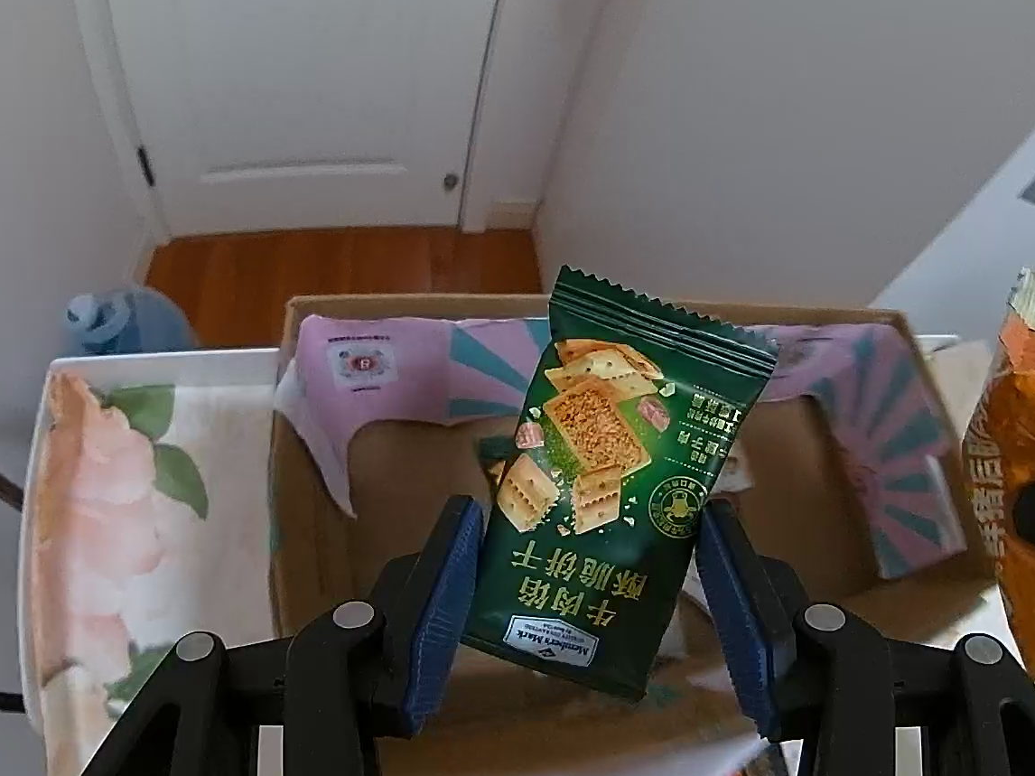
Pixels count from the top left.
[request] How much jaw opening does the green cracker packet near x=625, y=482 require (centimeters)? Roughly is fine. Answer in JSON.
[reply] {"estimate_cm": 4}
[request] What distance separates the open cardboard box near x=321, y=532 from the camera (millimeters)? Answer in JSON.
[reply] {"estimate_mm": 181}
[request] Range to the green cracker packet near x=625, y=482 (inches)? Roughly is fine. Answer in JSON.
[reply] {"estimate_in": 4}
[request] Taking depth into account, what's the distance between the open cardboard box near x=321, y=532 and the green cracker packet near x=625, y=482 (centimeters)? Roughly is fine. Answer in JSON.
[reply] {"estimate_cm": 13}
